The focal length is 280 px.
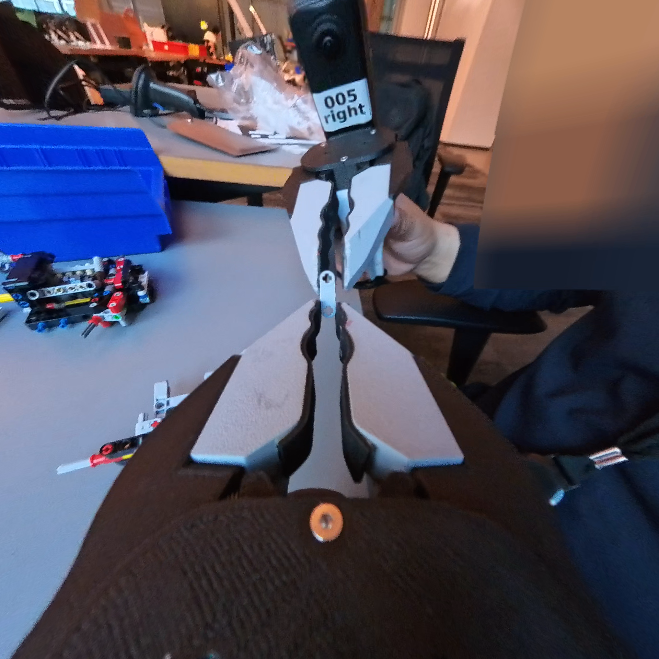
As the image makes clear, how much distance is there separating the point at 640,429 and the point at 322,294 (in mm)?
196

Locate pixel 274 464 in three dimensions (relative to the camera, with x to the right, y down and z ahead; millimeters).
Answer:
(-14, 33, 68)

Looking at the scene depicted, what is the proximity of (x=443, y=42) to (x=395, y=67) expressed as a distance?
17.2 centimetres

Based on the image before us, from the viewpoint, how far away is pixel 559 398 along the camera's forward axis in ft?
0.687

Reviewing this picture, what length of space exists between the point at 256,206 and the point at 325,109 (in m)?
0.368

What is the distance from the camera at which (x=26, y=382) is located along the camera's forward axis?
0.211 meters

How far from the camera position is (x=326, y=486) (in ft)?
0.588

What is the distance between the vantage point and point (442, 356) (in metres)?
1.236

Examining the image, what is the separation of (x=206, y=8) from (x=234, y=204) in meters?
7.104

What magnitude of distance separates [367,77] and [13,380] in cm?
34.0

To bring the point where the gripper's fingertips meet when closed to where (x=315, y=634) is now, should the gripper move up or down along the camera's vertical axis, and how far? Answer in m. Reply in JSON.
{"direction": "down", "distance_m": 0.057}

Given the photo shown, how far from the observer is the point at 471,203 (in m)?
2.938

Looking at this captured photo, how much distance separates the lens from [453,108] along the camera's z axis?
4.331 meters

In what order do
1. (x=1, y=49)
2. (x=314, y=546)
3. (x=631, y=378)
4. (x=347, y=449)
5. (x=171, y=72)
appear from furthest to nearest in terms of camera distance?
(x=171, y=72), (x=1, y=49), (x=631, y=378), (x=347, y=449), (x=314, y=546)

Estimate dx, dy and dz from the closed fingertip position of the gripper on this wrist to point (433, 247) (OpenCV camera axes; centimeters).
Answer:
(10.8, -7.0, 13.5)

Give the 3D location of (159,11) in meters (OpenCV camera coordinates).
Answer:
(-2.944, -5.517, 4.796)

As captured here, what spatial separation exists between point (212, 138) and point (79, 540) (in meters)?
0.614

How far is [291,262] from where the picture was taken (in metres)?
0.379

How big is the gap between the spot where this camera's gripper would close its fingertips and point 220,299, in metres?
0.196

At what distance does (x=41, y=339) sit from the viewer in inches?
9.51

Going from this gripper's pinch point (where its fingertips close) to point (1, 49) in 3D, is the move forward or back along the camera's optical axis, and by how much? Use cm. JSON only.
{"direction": "forward", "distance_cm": 42.4}

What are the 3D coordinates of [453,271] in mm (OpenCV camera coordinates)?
(140, -66, 311)

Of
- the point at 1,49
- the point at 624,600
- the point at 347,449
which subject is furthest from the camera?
the point at 1,49

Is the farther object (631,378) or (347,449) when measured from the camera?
(631,378)

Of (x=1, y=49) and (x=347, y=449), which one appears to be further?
(x=1, y=49)

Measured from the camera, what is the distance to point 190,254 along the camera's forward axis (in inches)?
14.43

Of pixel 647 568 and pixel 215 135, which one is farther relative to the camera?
pixel 215 135
